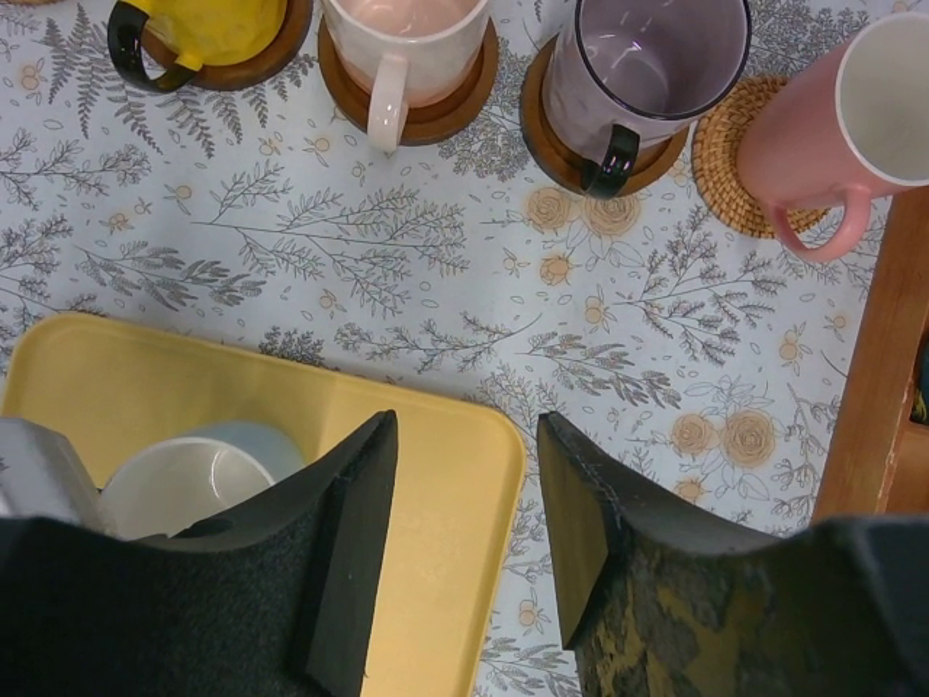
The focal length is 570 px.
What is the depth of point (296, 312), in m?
0.350
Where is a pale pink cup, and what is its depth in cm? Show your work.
Position in the image: (839, 138)
Opposite edges: (806, 72), (904, 188)
Size in the image = sqrt((904 - 806)**2 + (188 - 72)**2) = 152 px
Real size ~ 7.8 cm
Distance = focal length * real size / size in the image = 570 * 7.8 / 152 = 29.2 cm
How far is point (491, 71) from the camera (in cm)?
34.7
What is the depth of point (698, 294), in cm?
37.5
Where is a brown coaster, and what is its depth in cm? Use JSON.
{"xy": [720, 129], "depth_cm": 36.7}
